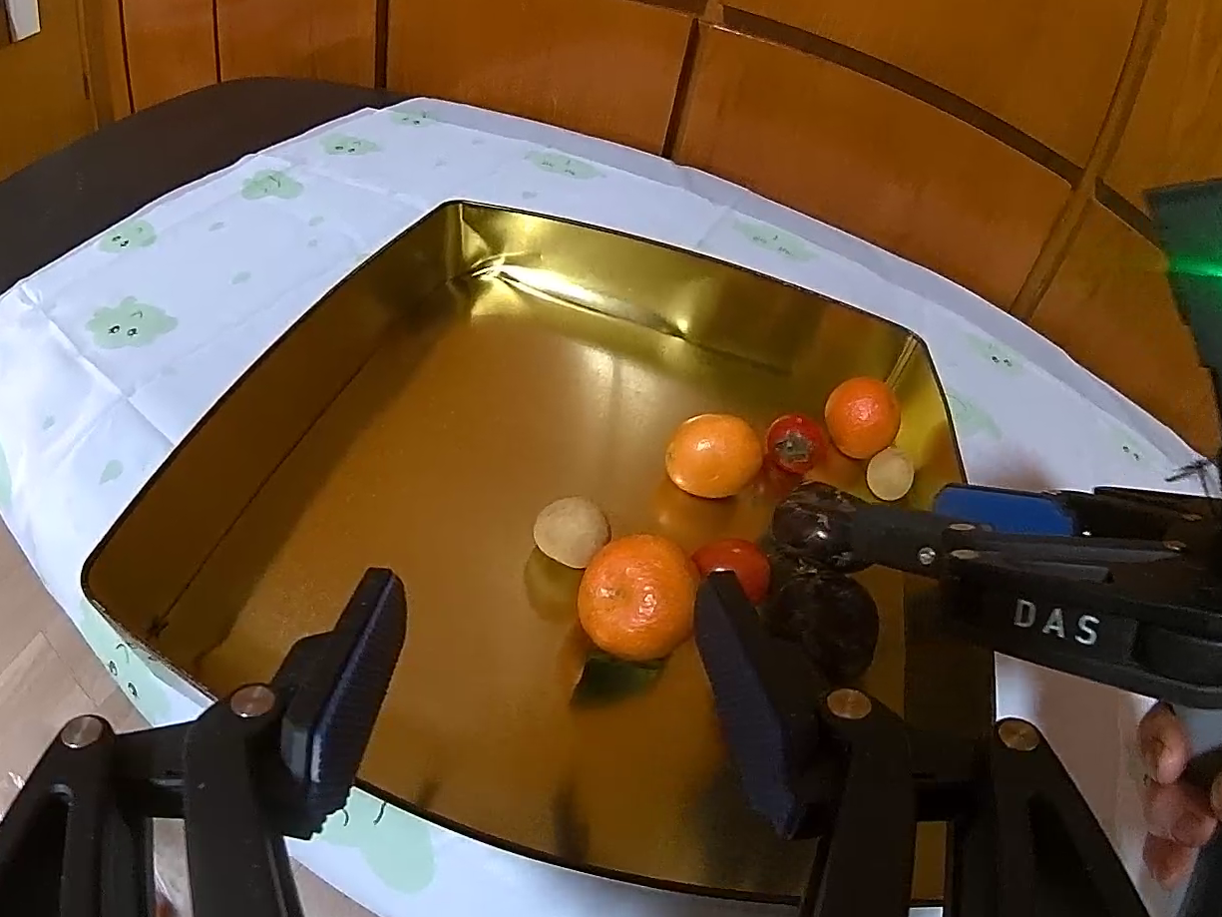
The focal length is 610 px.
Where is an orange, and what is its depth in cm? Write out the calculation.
Pixel: (637, 596)
Edge pixels: (626, 661), (646, 534)
Span in the image = sqrt((646 - 626)^2 + (661 - 534)^2) = 129 px
Physical span: about 4.1 cm
Distance = focal length * physical span / span in the image = 610 * 4.1 / 129 = 19.4 cm
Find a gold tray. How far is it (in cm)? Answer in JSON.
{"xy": [313, 411], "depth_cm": 25.3}
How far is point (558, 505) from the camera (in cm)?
21.8
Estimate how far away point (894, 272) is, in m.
0.45
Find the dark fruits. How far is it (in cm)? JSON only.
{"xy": [827, 611], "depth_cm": 18.7}
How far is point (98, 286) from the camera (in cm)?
31.5
